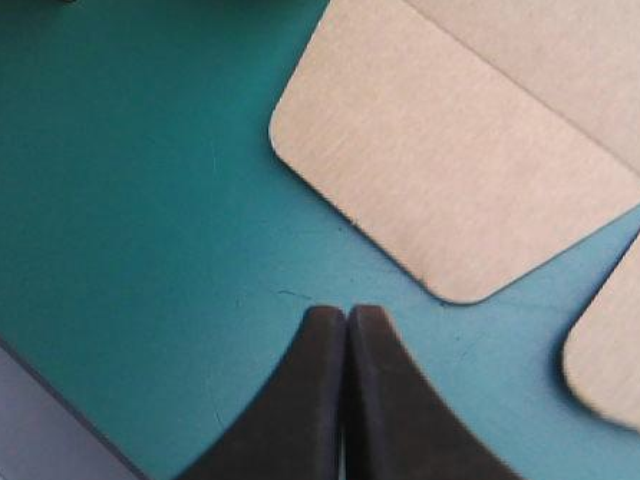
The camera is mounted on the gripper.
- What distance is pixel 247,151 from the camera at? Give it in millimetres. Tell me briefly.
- Close to 328 millimeters.
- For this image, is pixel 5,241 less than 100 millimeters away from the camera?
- No.
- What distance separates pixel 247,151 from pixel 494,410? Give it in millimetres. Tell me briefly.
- About 155 millimeters, straight-line.
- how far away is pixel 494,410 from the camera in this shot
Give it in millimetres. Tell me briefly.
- Around 293 millimeters.
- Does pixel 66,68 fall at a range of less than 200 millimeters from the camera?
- No.
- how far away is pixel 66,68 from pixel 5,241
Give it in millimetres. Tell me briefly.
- Looks like 89 millimeters.
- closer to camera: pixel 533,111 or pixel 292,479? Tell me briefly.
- Pixel 292,479 is closer to the camera.
